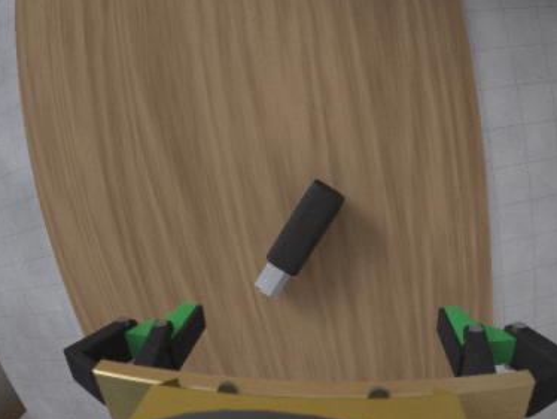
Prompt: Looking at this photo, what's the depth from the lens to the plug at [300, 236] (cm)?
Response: 16.4 cm

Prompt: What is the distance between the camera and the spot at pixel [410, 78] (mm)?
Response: 153 mm

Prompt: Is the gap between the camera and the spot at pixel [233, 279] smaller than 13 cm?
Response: No

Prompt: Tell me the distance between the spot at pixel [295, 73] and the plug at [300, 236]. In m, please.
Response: 0.069 m

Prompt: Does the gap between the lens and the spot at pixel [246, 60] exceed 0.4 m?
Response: No

